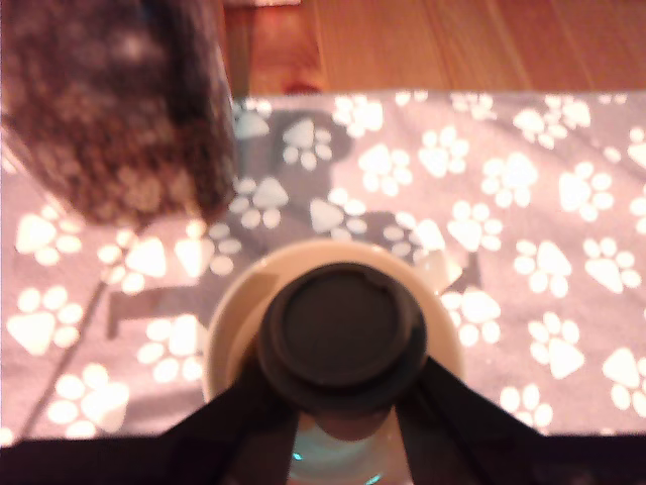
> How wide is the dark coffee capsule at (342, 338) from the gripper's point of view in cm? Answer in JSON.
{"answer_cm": 3.1}
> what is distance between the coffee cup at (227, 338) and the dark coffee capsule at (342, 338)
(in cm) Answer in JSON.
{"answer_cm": 7.7}
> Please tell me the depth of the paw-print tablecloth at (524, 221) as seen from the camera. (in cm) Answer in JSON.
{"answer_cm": 26.1}
